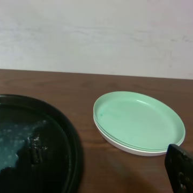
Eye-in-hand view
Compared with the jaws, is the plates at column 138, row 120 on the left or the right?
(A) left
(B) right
(B) right
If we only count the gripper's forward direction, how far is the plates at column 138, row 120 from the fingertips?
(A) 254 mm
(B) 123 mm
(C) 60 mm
(A) 254 mm
